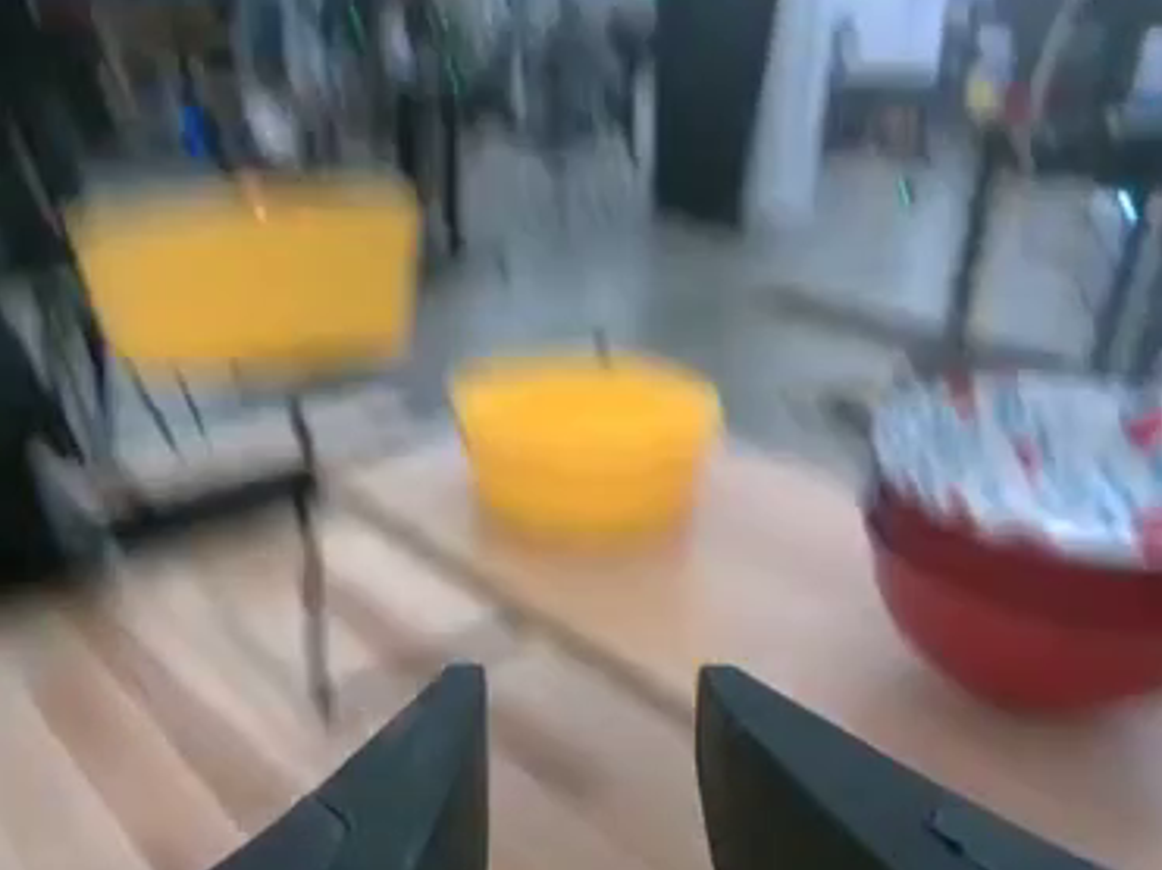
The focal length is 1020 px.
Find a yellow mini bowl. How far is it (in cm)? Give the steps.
Location: (549, 477)
Edge pixels: (468, 449), (706, 449)
Size in the image = 706 - 468 = 238 px
Physical size ≈ 9.9 cm
Depth = focal length × physical size / size in the image = 1020 × 9.9 / 238 = 42.4 cm
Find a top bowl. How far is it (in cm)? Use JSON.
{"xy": [1113, 474], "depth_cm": 34.5}
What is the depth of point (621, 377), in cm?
47.5
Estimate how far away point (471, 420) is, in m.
0.429
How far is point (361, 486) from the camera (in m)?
0.492
